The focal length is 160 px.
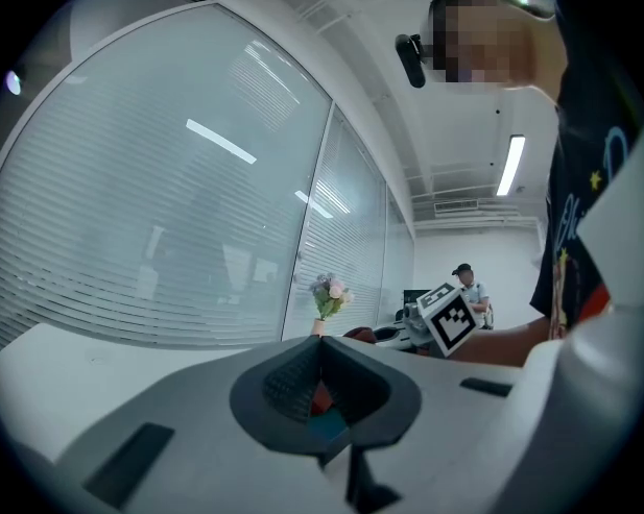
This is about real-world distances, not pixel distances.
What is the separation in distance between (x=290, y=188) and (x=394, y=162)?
91.66 inches

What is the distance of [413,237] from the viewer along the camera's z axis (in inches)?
131.19

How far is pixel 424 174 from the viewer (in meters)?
2.531

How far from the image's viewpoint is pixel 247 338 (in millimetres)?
484

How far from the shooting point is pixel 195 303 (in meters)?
0.367

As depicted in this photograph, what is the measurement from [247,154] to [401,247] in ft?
7.565

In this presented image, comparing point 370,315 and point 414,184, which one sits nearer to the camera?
point 370,315

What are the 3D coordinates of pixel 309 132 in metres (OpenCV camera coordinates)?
(-0.066, -0.668, 0.715)

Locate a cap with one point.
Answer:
(463,268)

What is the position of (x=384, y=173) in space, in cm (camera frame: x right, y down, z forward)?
(74.8, -99.9, 168.3)

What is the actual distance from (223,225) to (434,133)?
120.48 inches

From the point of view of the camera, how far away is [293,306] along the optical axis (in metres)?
0.626

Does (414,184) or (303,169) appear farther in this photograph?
(414,184)

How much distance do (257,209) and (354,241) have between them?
700 mm

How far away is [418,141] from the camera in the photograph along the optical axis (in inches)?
76.11

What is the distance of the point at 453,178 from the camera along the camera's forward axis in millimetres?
2427

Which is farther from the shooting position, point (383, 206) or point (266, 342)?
point (383, 206)

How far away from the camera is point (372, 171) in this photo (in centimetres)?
139.2
